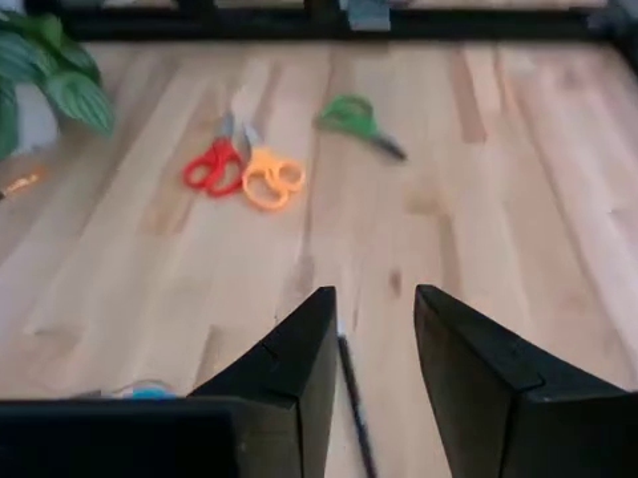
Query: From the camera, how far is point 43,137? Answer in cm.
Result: 44.4
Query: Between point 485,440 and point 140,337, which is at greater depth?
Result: point 140,337
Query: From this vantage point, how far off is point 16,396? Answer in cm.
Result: 28.2
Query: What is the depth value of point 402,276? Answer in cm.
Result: 31.9
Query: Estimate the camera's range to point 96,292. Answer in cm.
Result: 33.0
